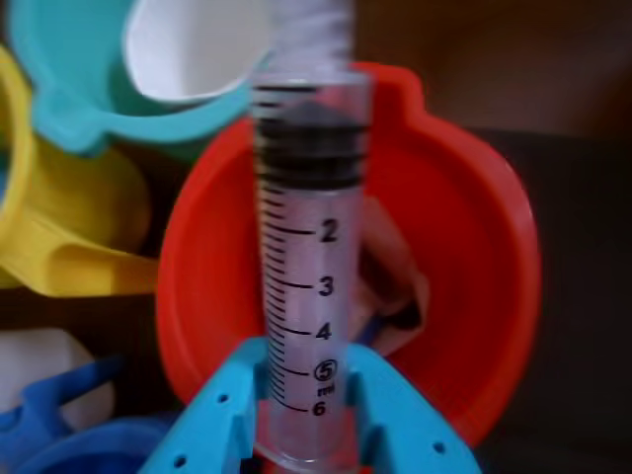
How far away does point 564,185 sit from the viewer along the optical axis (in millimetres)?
218

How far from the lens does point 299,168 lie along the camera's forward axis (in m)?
0.082

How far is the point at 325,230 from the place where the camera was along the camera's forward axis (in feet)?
0.289

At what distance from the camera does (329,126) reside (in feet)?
0.256

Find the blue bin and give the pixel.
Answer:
[90,449]

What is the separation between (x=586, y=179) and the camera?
21.5 cm

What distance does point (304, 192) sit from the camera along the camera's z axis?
0.275ft

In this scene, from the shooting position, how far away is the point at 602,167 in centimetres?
21.3

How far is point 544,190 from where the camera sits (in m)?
0.220

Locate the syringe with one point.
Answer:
[307, 248]
